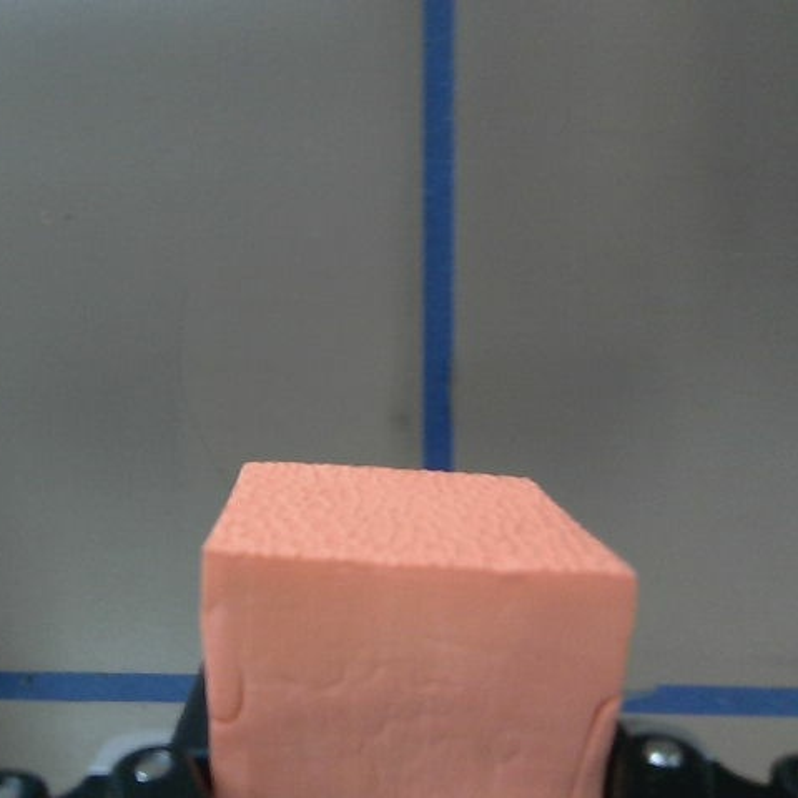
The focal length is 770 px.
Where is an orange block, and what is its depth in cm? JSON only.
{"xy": [418, 630], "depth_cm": 10.3}
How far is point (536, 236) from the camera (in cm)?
24.3
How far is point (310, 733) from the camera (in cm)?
10.5
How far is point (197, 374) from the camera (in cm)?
25.1
